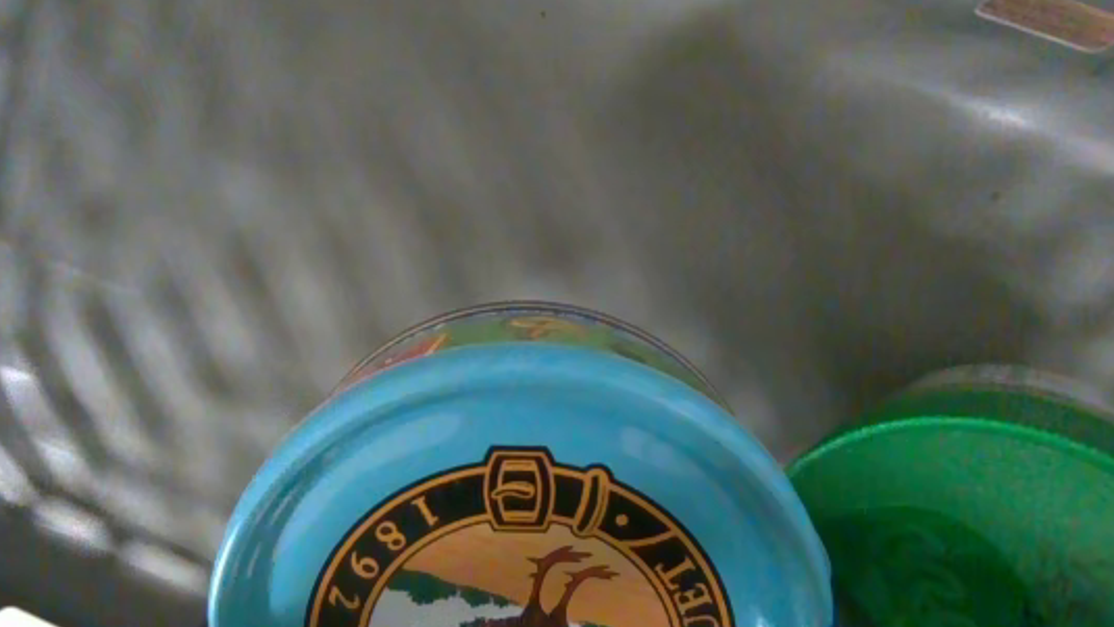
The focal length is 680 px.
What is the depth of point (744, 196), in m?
0.17
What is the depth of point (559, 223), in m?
0.18
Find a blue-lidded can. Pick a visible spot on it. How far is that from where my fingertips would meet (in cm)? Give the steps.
Where the fingertips would meet: pixel (531, 613), depth ≈ 9.5 cm
Blue-lidded can: pixel (523, 555), depth ≈ 7.4 cm
Ahead = object depth − fingertip depth = 7.4 − 9.5 = -2.1 cm
Right of the fingertips ≈ -0.1 cm
Down from the fingertips ≈ -1.4 cm
Total distance = √(ahead² + right² + down²) = √((-2.1)² + (-0.1)² + (-1.4)²) = 2.5 cm
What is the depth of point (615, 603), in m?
0.07
